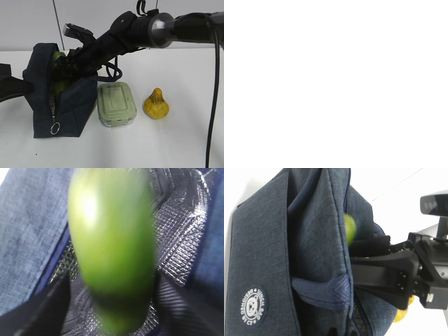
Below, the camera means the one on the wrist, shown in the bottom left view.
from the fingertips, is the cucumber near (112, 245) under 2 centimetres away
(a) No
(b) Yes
(a) No

